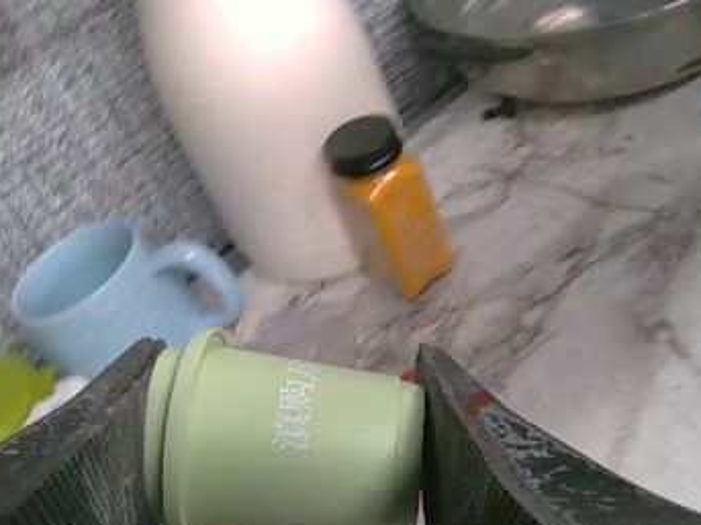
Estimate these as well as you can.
Which is the far one, pixel x=509, y=135 or pixel x=344, y=360?
I think pixel x=509, y=135.
Depth difference? pixel x=614, y=37 vs. pixel x=426, y=444. No need to be exact.
Just about 38 cm.
what depth is pixel x=685, y=346 at
No need to be exact.
40 cm, roughly.
Let me know the depth of pixel x=687, y=260. No need to be exact.
44 cm from the camera.
I want to know how far pixel x=103, y=170 is from the camera. No need to be exact.
Roughly 56 cm.
distance from pixel x=614, y=37 to pixel x=509, y=135? No need to be exact.
Somewhere around 10 cm.
How far are pixel x=685, y=346 and pixel x=103, y=170 from each other? No need to be exact.
That's roughly 39 cm.
